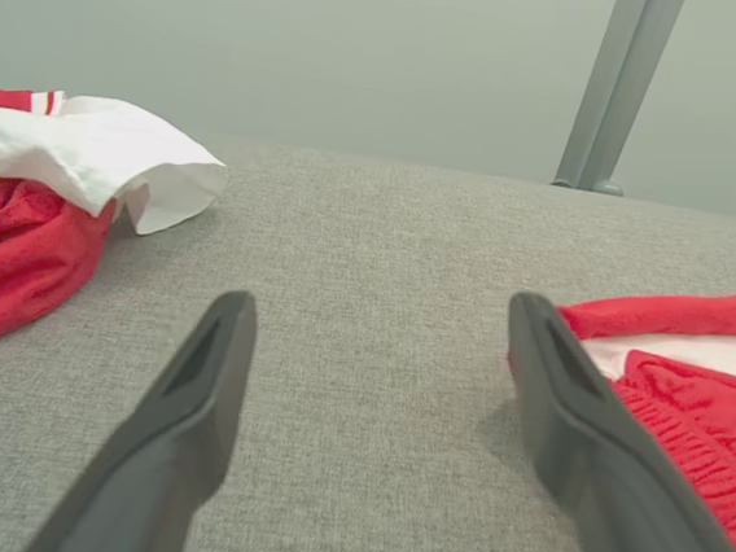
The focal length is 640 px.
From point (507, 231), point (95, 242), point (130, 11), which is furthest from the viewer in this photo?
point (130, 11)

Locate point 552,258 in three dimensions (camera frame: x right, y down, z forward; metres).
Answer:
(0.092, -0.008, 0.316)

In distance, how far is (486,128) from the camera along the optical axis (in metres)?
0.686

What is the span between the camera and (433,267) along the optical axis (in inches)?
11.58

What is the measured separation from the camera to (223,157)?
0.361m

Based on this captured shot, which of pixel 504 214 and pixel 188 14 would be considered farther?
pixel 188 14

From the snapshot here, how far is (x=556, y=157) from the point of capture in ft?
2.333

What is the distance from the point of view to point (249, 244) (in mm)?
289

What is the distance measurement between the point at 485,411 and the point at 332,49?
494 mm

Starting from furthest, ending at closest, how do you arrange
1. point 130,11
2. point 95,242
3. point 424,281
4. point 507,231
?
point 130,11 > point 507,231 > point 424,281 > point 95,242

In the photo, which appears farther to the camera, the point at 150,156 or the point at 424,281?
the point at 424,281

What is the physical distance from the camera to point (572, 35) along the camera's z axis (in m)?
0.626

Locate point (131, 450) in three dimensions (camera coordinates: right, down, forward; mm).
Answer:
(-29, 21, 76)

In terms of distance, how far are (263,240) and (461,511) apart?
154 mm

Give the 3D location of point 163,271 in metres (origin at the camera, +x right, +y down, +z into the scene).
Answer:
(-0.085, -0.002, 0.264)

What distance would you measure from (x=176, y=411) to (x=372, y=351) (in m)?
0.164

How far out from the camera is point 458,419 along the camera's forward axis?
0.221 metres

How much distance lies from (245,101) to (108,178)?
0.464 m

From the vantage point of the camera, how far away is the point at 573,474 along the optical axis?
83mm

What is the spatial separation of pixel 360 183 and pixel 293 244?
0.262 ft

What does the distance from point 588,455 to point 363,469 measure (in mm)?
129

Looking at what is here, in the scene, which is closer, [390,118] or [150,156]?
[150,156]

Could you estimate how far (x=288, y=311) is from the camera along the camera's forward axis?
25.4 centimetres
